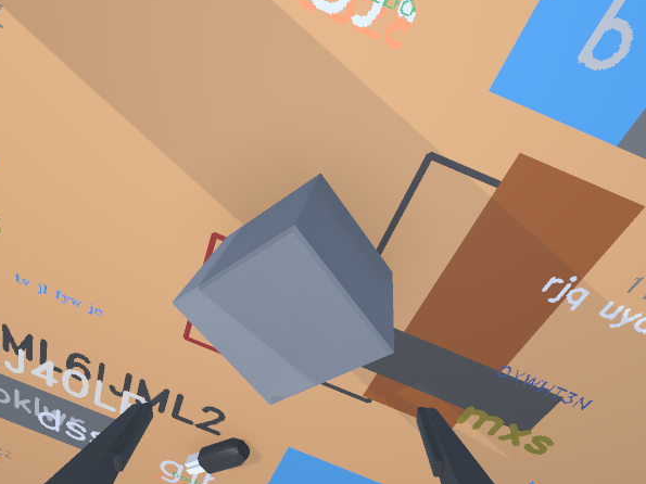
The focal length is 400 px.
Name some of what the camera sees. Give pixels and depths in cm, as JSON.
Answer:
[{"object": "plug", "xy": [218, 457], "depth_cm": 25.9}, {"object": "block", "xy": [294, 295], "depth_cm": 13.6}]

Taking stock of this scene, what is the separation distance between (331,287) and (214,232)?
0.090m

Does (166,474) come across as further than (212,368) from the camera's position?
Yes

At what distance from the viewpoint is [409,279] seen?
195 millimetres

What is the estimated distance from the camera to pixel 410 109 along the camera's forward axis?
16.0 cm

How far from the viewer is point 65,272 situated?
0.738 feet

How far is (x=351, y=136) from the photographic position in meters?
0.168

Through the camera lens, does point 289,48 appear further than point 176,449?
No

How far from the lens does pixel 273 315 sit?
0.464 feet

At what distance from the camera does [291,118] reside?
168 millimetres

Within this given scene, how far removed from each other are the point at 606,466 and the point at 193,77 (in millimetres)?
300

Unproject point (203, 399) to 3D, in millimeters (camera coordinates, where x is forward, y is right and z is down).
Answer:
(256, -77, 102)

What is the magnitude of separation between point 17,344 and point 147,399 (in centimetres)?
9.2

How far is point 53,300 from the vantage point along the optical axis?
236 millimetres

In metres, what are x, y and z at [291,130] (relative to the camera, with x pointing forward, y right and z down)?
(0.171, -0.013, -0.048)

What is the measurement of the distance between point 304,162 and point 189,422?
20.1 centimetres

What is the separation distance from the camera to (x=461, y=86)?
15.4cm

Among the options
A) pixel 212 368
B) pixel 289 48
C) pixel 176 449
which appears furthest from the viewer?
pixel 176 449
